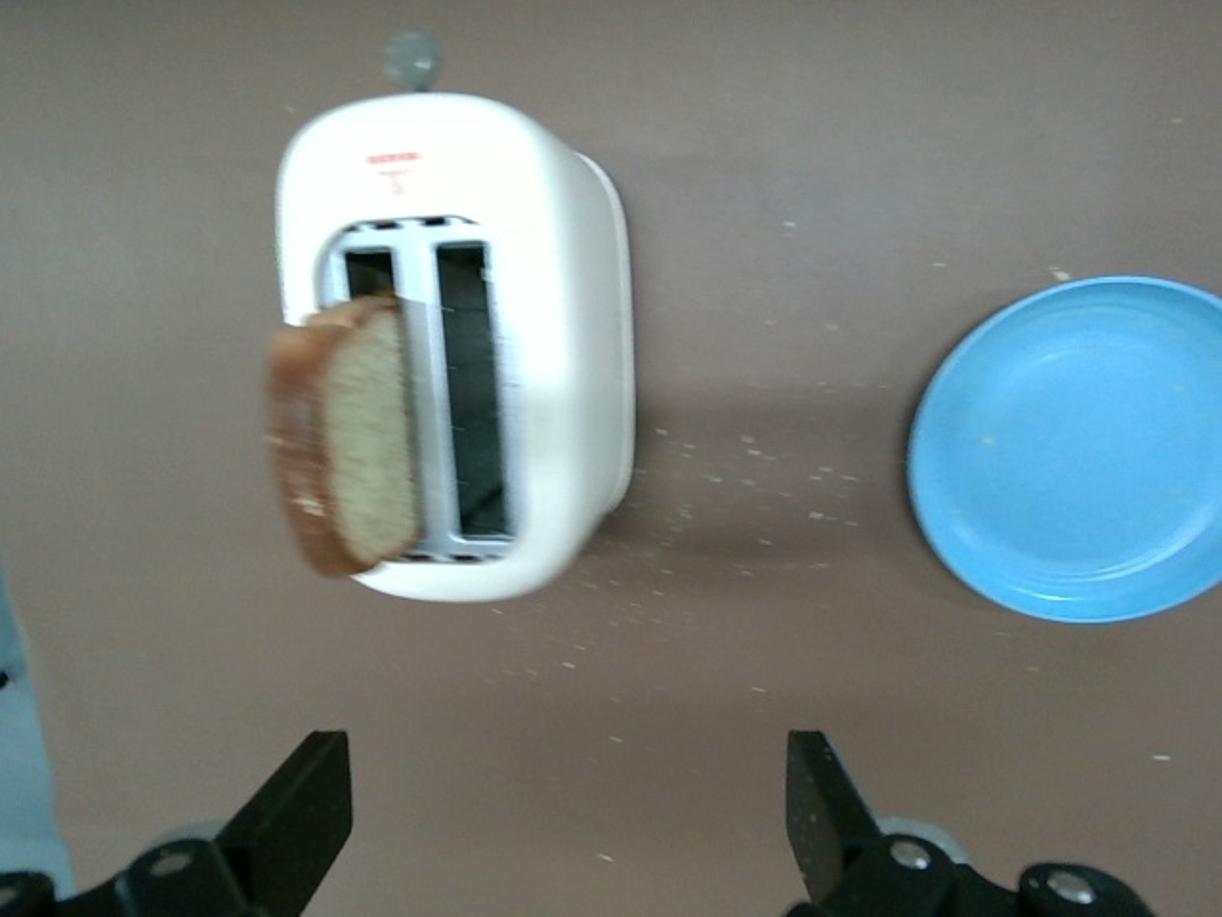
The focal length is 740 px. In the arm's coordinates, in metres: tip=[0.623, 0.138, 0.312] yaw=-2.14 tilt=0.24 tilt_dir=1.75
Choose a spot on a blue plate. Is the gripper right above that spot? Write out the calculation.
Blue plate: at (1066, 444)
Where the gripper would land: (688, 442)
Error right in the image ~ 0.219 m
Error up in the image ~ 0.004 m
Image right, in the arm's axes = (cos(yaw), sin(yaw)) = (cos(-2.14), sin(-2.14)) = (-0.539, -0.842)
Image up, in the arm's axes = (-sin(yaw), cos(yaw)) = (0.842, -0.539)
Move = error right * image right + error up * image up = 0.219 * (-0.539, -0.842) + 0.004 * (0.842, -0.539) = (-0.115, -0.187) m
New position = tip + move = (0.623, 0.138) + (-0.115, -0.187) = (0.508, -0.049) m
Length of the move = sqrt((-0.115)**2 + (-0.187)**2) = 0.220 m
Lined up (within 0.02 m)? 0.220 >= 0.02, so no
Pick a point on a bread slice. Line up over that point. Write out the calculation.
Bread slice: at (337, 371)
Where the gripper would land: (688, 442)
Error right in the image ~ -0.108 m
Error up in the image ~ 0.071 m
Image right, in the arm's axes = (cos(yaw), sin(yaw)) = (cos(-2.14), sin(-2.14)) = (-0.539, -0.842)
Image up, in the arm's axes = (-sin(yaw), cos(yaw)) = (0.842, -0.539)
Move = error right * image right + error up * image up = -0.108 * (-0.539, -0.842) + 0.071 * (0.842, -0.539) = (0.118, 0.053) m
New position = tip + move = (0.623, 0.138) + (0.118, 0.053) = (0.741, 0.191) m
Length of the move = sqrt(0.118**2 + 0.053**2) = 0.129 m
Lined up before moving (within 0.02 m)? 0.129 >= 0.02, so no
